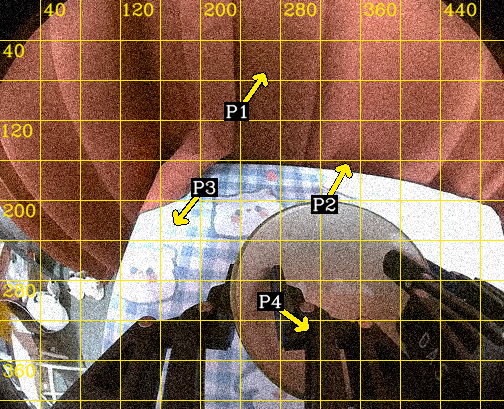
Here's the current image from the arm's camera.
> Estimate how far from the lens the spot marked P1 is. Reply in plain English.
Close to 176 mm.
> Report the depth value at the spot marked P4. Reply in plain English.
Roughly 68 mm.
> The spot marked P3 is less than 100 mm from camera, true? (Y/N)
N
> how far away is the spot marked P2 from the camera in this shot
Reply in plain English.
Depth: 321 mm.
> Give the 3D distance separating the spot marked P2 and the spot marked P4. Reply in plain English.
327 mm
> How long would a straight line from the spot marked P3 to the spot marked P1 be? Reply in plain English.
They're about 219 mm apart.
